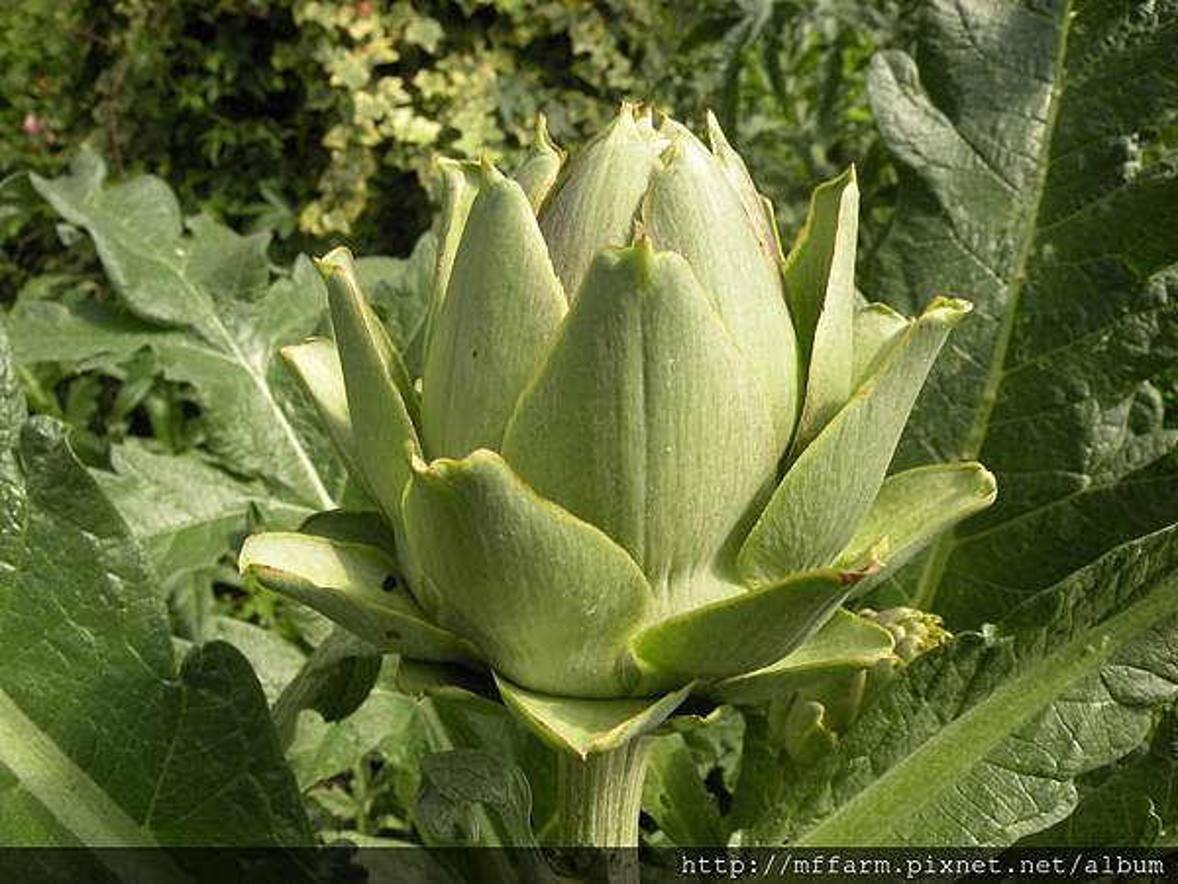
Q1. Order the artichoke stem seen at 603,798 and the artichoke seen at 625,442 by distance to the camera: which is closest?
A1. The artichoke sits closer.

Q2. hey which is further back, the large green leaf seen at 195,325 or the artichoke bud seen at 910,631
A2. the large green leaf

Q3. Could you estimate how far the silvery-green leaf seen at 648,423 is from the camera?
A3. Depth: 29 centimetres.

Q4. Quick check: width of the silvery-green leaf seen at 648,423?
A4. Best guess: 4 centimetres.

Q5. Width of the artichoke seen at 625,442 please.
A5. It's about 12 centimetres across.

